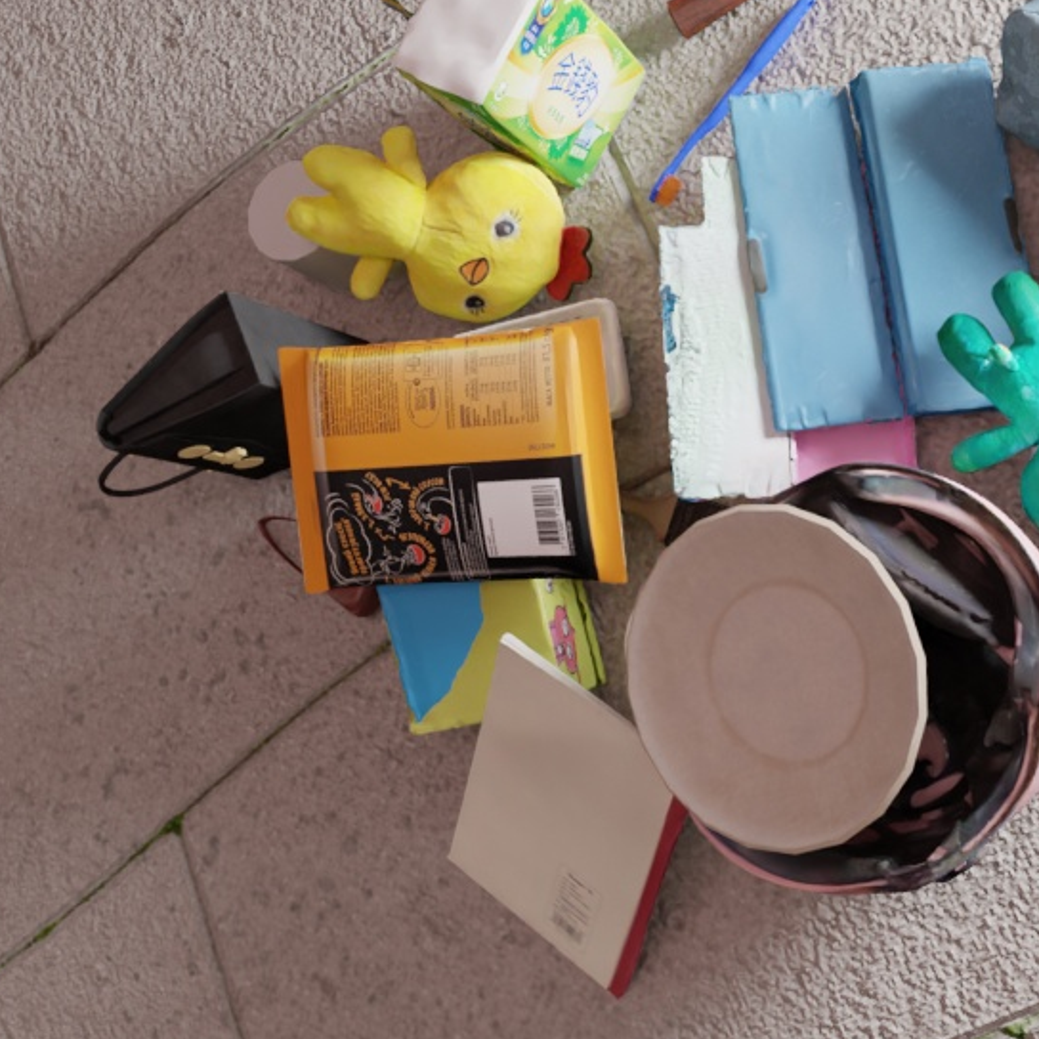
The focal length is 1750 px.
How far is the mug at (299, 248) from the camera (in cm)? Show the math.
Edges: (280, 164), (342, 290)
Real size ~ 10.2 cm
Size in the image = sqrt((342 - 280)**2 + (290 - 164)**2) = 140 px
Distance = focal length * real size / size in the image = 1750 * 10.2 / 140 = 127.5 cm
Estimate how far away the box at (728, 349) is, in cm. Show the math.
Edges: (713, 154), (713, 500)
Real size ~ 22.0 cm
Size in the image = 500 - 154 = 346 px
Distance = focal length * real size / size in the image = 1750 * 22.0 / 346 = 111.3 cm
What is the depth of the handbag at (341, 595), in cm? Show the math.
Edges: (260, 517), (377, 613)
Real size ~ 10.9 cm
Size in the image = sqrt((377 - 260)**2 + (613 - 517)**2) = 151 px
Distance = focal length * real size / size in the image = 1750 * 10.9 / 151 = 126.3 cm
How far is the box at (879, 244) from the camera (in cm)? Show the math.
Edges: (872, 68), (919, 414)
Real size ~ 21.9 cm
Size in the image = sqrt((919 - 872)**2 + (414 - 68)**2) = 349 px
Distance = focal length * real size / size in the image = 1750 * 21.9 / 349 = 109.8 cm
